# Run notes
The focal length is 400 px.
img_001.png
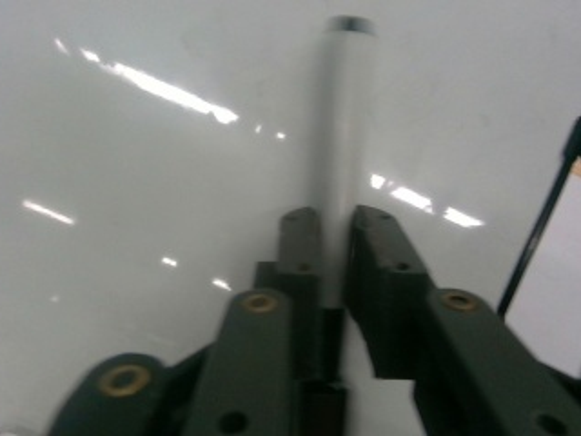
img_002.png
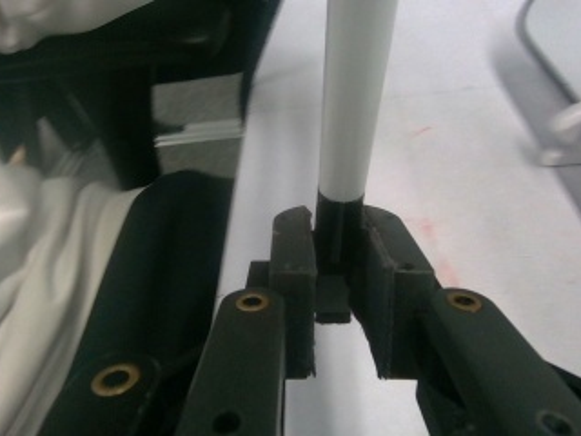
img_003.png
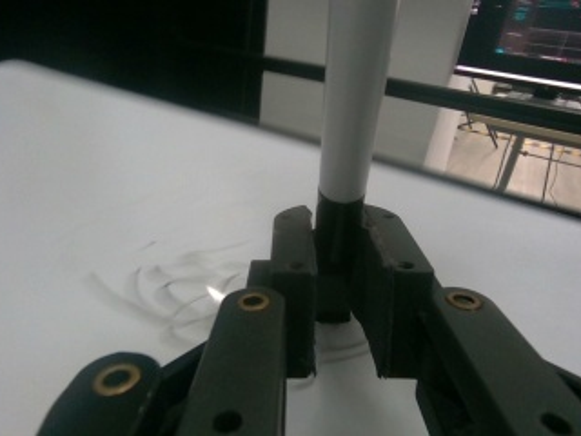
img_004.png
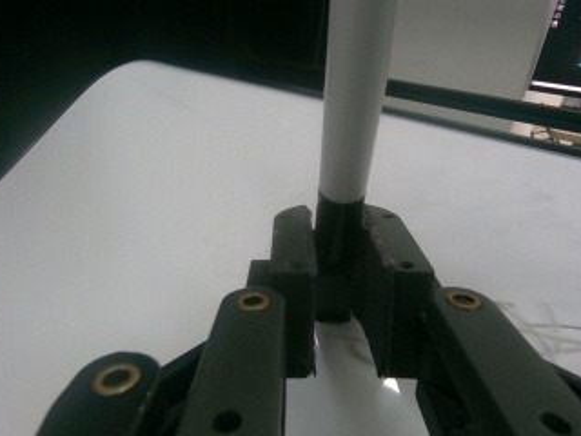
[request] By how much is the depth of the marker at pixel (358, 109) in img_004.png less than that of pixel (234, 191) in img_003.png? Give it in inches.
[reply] 2.8in
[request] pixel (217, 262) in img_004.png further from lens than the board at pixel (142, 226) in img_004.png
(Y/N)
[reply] N
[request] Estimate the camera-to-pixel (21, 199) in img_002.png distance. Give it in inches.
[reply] 10.9in
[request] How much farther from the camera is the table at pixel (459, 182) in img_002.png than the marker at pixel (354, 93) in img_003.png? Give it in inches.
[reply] 5.8in
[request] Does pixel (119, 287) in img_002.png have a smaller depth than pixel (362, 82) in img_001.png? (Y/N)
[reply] N
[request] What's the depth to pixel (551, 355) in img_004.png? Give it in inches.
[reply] 3.6in
